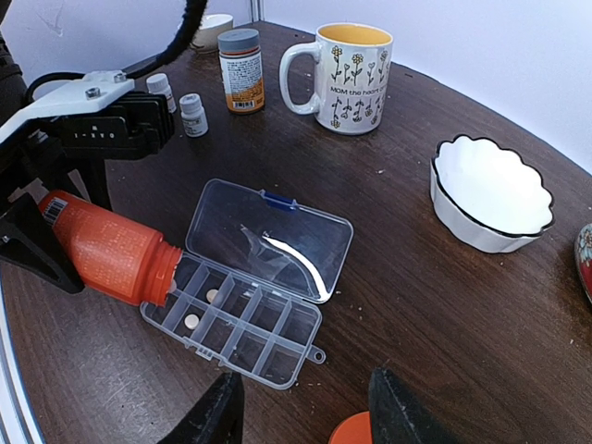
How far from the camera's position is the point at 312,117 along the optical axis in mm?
399

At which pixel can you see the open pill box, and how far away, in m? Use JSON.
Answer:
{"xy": [301, 356], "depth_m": 0.199}

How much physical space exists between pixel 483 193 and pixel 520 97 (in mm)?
260

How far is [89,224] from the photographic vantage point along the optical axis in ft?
0.528

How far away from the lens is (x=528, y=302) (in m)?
0.226

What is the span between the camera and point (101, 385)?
0.608 ft

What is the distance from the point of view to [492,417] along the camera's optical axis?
169 mm

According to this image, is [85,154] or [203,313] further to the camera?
[203,313]

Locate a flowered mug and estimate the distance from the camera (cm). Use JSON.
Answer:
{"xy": [356, 79], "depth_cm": 30.6}

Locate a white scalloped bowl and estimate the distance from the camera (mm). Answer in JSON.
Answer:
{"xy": [490, 193], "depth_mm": 300}

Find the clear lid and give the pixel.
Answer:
[268, 236]

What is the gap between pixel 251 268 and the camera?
0.256 m

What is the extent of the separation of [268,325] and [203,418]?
0.521 ft

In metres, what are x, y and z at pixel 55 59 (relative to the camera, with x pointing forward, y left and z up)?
(0.456, 0.515, 0.336)

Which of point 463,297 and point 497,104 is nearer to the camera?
point 463,297

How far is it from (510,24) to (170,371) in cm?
61.3

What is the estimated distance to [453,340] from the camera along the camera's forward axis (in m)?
0.212

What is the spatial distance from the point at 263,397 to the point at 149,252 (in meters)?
0.122

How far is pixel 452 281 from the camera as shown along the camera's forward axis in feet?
0.804

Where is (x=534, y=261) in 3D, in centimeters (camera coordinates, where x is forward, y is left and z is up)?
(25.4, -23.5, -4.2)

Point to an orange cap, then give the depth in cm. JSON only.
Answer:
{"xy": [356, 430], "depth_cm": 17.3}

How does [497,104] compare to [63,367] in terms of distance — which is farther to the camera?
[497,104]
